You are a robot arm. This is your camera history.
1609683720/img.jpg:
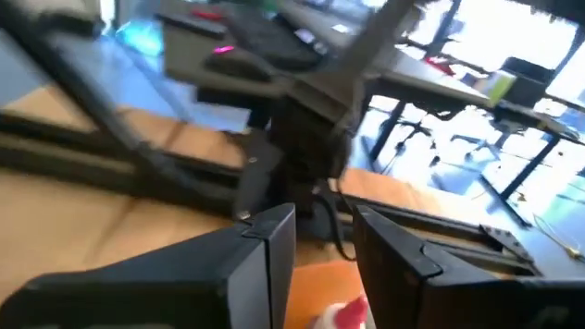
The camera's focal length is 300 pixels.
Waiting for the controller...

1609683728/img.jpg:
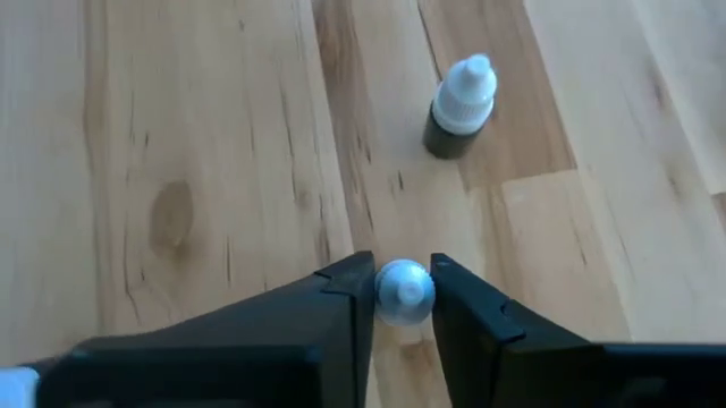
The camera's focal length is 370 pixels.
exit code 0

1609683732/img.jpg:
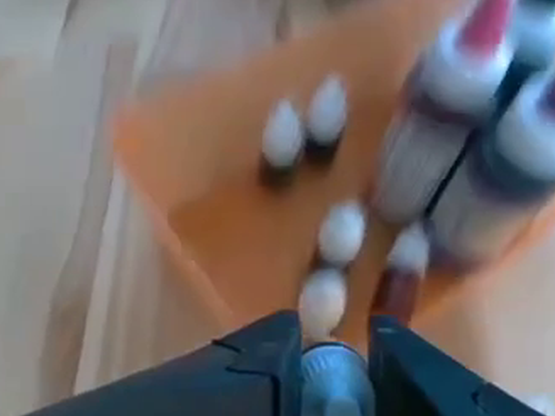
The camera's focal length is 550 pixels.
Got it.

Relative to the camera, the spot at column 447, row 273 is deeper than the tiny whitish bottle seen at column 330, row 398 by 6.2 inches.
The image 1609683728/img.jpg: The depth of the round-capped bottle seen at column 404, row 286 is 3.6 inches.
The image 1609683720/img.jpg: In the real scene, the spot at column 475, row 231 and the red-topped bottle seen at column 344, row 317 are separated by 15.1 inches, point to point.
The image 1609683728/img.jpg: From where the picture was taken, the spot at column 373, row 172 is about 5.4 inches away.
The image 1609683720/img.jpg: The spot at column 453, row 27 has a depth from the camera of 113.6 inches.
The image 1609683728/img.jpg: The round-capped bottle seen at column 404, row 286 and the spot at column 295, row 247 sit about 2.1 inches from each other.
